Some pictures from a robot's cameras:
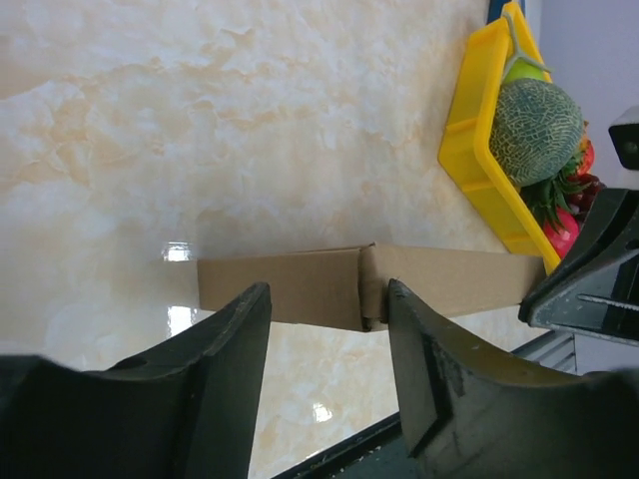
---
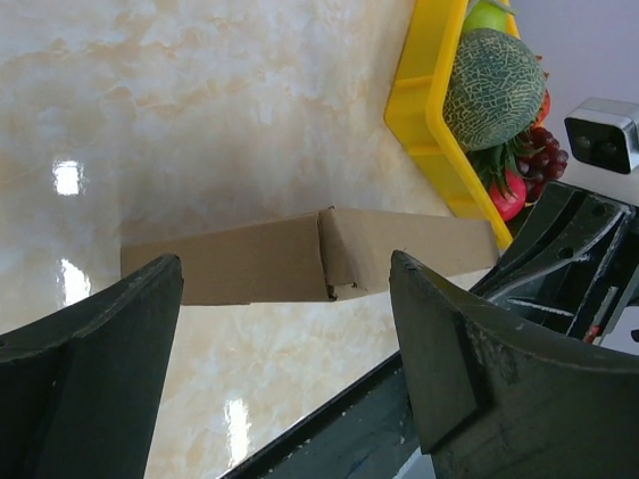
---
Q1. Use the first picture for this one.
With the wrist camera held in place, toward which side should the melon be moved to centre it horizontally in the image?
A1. left

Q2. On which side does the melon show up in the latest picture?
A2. right

